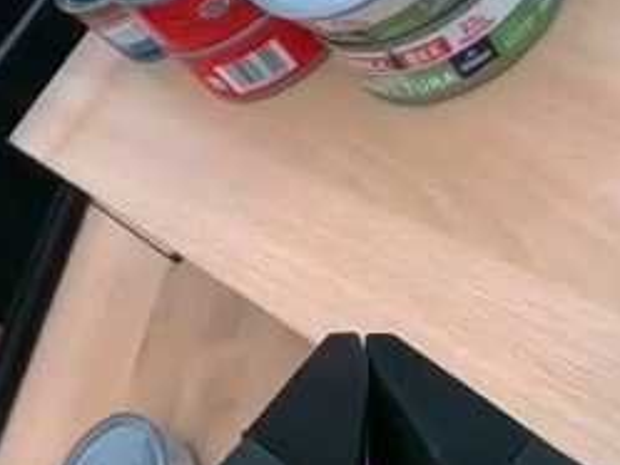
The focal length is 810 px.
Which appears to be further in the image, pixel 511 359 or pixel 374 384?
pixel 511 359

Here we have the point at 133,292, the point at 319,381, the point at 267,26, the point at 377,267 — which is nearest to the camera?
the point at 319,381

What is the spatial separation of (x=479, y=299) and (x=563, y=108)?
0.065 meters

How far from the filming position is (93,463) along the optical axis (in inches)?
18.17

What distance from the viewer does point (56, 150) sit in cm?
41.8

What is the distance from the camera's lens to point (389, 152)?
28.0 centimetres

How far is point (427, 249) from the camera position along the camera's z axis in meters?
0.250

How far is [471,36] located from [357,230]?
0.072m

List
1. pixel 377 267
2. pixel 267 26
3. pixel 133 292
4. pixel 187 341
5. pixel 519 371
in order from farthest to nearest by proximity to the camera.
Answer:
pixel 133 292 → pixel 187 341 → pixel 267 26 → pixel 377 267 → pixel 519 371

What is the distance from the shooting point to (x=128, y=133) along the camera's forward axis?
1.260ft

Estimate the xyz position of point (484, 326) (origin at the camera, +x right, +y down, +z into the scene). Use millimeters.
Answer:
(48, 26, 226)

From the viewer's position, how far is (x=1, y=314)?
150.5 centimetres

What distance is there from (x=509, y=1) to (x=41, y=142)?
28.0cm

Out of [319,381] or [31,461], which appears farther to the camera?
[31,461]

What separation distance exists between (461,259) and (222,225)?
10.6cm

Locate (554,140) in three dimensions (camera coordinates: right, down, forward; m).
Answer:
(0.072, -0.027, 0.243)

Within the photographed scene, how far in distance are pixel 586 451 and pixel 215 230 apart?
0.165m

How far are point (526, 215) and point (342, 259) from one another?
0.206 ft

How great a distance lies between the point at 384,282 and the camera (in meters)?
0.254

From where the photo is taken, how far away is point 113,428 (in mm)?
465

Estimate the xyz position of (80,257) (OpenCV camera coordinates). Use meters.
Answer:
(-0.183, 0.020, 0.634)

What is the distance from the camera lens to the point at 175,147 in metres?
0.356

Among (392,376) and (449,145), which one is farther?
(449,145)
